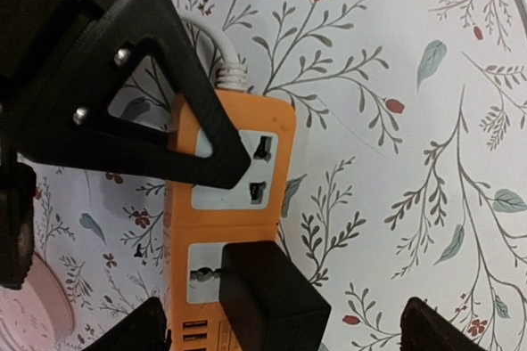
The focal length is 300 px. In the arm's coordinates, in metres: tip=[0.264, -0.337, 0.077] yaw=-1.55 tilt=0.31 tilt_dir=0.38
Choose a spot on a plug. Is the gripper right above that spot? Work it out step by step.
Plug: at (267, 305)
Spot straight below the gripper: (283, 319)
Error right in the image ≈ -0.005 m
Error up in the image ≈ 0.005 m
Image right, in the arm's axes = (cos(yaw), sin(yaw)) = (cos(-1.55), sin(-1.55)) = (0.021, -1.000)
Image up, in the arm's axes = (-sin(yaw), cos(yaw)) = (1.000, 0.021)
Move = error right × image right + error up × image up = -0.005 × (0.021, -1.000) + 0.005 × (1.000, 0.021) = (0.005, 0.005) m
Target = tip + move = (0.264, -0.337) + (0.005, 0.005) = (0.269, -0.332) m
Distance to move = √(0.005² + 0.005²) = 0.007 m
Lined up (within 0.02 m)? 0.007 < 0.02, so yes
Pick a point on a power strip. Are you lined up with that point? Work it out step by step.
Power strip: at (284, 126)
Spot straight below the gripper: (283, 319)
Error right in the image ≈ -0.005 m
Error up in the image ≈ 0.062 m
Image right, in the arm's axes = (cos(yaw), sin(yaw)) = (cos(-1.55), sin(-1.55)) = (0.021, -1.000)
Image up, in the arm's axes = (-sin(yaw), cos(yaw)) = (1.000, 0.021)
Move = error right × image right + error up × image up = -0.005 × (0.021, -1.000) + 0.062 × (1.000, 0.021) = (0.062, 0.006) m
Target = tip + move = (0.264, -0.337) + (0.062, 0.006) = (0.326, -0.331) m
Distance to move = √(0.062² + 0.006²) = 0.062 m
Lined up (within 0.02 m)? 0.062 ≥ 0.02, so no
